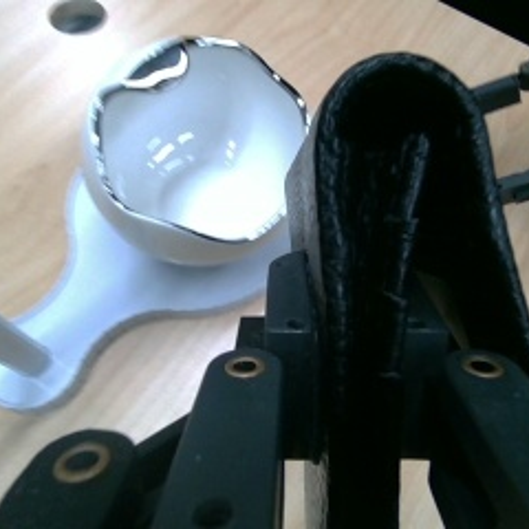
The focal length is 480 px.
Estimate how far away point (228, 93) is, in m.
0.315
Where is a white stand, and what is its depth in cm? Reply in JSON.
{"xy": [120, 287], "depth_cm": 30.8}
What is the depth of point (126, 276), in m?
0.312
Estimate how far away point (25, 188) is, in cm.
34.7
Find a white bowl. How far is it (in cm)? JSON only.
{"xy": [197, 126], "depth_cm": 33.2}
